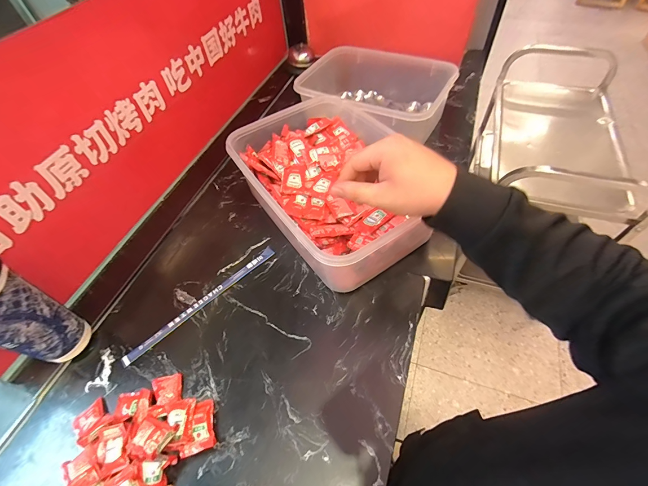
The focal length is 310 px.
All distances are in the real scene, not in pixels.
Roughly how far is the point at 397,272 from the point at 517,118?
1.368 m

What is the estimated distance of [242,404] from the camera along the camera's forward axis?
39.9 cm

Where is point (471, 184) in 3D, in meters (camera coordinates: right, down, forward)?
(0.157, -0.063, 0.335)

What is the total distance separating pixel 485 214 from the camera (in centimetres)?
32.5

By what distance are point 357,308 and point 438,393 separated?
1216mm

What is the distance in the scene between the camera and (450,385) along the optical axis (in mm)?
1438

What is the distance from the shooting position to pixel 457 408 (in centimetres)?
137.8

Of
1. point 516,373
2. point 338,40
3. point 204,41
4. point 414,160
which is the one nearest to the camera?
point 414,160

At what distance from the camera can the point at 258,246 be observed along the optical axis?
53.8 centimetres

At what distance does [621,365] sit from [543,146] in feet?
4.994

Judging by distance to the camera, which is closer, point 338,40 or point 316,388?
point 316,388

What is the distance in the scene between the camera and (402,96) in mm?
780

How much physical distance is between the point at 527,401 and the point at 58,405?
1653 millimetres

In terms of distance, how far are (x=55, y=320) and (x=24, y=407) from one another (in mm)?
130

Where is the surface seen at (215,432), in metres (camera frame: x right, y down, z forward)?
(-0.131, 0.230, 0.380)

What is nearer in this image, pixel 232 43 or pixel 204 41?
pixel 204 41

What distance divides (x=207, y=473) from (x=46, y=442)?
209mm

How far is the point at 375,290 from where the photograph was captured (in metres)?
0.475

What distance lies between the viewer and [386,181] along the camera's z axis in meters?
0.334

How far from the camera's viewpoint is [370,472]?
34.7cm

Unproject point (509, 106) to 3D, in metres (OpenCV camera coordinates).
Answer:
(0.887, -0.653, 1.505)

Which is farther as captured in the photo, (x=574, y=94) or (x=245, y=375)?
(x=574, y=94)

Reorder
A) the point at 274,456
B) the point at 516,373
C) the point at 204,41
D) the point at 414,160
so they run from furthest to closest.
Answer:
the point at 516,373
the point at 204,41
the point at 274,456
the point at 414,160
